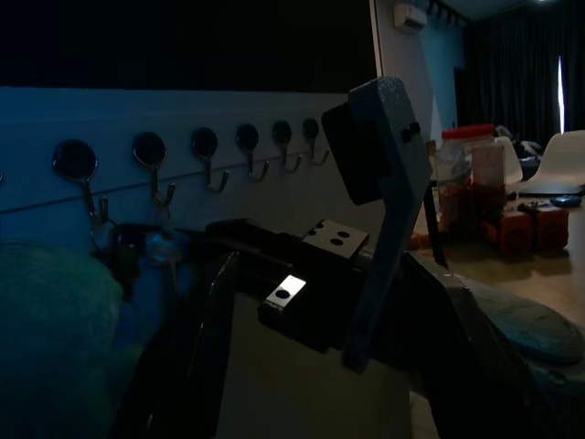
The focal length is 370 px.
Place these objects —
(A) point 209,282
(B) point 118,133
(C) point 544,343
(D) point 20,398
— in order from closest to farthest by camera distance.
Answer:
(A) point 209,282, (D) point 20,398, (C) point 544,343, (B) point 118,133

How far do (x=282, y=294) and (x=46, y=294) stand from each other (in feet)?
0.289

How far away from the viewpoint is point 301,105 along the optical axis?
30.6 cm

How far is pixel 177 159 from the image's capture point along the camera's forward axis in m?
0.216

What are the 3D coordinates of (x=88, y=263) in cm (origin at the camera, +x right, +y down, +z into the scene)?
(-8.1, 1.6, 14.5)

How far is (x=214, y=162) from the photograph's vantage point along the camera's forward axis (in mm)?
240

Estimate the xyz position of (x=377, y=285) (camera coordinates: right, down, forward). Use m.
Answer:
(0.028, 0.021, 0.119)

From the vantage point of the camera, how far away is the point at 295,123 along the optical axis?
301mm

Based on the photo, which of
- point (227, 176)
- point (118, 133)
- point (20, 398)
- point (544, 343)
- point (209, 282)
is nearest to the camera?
point (209, 282)

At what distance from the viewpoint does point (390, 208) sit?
0.394ft

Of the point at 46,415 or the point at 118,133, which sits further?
the point at 118,133

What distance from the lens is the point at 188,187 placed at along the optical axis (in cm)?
22.5

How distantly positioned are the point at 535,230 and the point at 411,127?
2.672ft

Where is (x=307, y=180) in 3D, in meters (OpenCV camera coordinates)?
(0.013, -0.036, 0.319)

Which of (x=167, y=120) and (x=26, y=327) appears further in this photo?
(x=167, y=120)

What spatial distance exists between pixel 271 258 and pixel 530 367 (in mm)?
116

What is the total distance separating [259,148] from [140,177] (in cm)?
9.9

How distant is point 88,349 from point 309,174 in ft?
0.748

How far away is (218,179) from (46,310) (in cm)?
13.9

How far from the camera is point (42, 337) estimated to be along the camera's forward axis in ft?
0.391

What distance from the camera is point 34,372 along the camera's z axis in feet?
0.383

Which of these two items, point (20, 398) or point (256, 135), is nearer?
point (20, 398)

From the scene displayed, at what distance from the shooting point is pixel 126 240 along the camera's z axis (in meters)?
0.189
